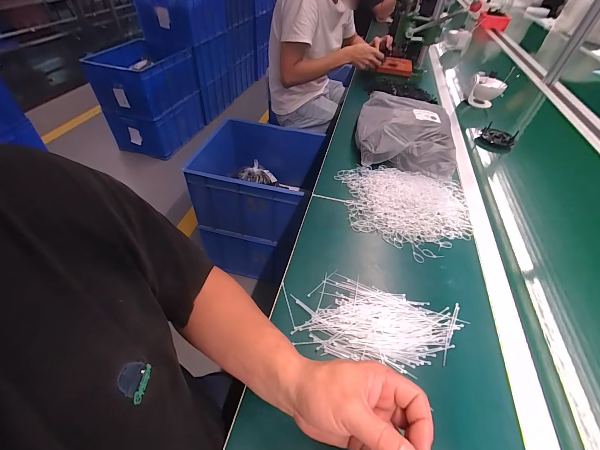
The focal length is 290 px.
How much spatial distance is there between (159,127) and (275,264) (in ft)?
4.13

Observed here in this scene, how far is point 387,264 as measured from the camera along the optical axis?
0.53 metres

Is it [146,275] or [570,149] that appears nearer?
[146,275]

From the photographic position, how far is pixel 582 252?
866mm

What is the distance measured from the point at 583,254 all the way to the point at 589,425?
698mm

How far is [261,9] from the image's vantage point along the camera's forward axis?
219.2 centimetres

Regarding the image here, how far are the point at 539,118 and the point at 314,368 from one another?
5.387 feet

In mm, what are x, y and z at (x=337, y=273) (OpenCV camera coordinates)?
(65, 84, 508)

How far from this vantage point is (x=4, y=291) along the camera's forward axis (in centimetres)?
15.8

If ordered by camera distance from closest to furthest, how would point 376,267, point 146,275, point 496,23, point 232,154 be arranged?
point 146,275
point 376,267
point 232,154
point 496,23

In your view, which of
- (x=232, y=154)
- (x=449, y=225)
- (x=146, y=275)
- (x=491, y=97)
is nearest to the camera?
(x=146, y=275)

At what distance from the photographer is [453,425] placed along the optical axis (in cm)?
36.1

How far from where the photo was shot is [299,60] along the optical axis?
1.09 metres

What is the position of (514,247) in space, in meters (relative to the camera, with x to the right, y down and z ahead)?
(0.433, 0.044, 0.590)

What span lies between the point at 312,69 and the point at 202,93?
1305mm

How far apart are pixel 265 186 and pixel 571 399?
2.625ft

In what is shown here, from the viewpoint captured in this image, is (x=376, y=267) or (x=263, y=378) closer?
(x=263, y=378)

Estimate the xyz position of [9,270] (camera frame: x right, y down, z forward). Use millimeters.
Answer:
(-170, 27, 163)

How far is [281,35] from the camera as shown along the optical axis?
3.415ft

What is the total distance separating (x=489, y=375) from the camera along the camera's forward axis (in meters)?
0.41

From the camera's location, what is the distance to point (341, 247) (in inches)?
21.66

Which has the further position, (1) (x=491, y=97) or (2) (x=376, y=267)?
(1) (x=491, y=97)

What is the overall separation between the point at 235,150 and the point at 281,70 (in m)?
0.43
